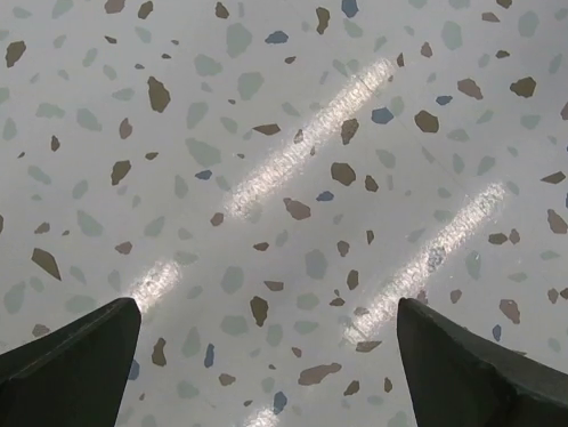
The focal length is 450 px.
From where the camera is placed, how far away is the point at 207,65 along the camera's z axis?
1.025 ft

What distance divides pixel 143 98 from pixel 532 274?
11.85 inches

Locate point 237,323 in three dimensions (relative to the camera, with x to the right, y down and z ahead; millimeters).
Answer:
(-32, 75, 302)

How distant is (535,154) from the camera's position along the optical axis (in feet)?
1.05

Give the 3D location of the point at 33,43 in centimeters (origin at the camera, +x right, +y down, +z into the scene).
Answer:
(-17.1, -11.5, 30.8)

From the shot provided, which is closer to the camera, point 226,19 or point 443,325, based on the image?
point 443,325

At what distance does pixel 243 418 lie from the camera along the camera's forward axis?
0.976 feet

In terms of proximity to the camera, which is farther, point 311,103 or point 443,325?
point 311,103

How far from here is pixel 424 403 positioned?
4.55 inches

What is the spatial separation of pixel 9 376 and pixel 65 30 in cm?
29.3

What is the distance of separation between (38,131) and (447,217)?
289 mm

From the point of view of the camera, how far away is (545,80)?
12.74 inches

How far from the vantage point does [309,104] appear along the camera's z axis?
0.31m

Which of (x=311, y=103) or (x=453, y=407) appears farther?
(x=311, y=103)

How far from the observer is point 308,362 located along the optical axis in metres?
0.30

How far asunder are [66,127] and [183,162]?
0.08 metres

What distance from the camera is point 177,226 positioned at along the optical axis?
30.4 centimetres

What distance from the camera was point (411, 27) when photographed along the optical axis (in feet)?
1.05

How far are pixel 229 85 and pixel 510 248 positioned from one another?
0.754ft

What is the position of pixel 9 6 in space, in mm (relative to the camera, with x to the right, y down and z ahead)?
(-187, -141, 309)

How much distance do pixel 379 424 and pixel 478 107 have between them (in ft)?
0.77
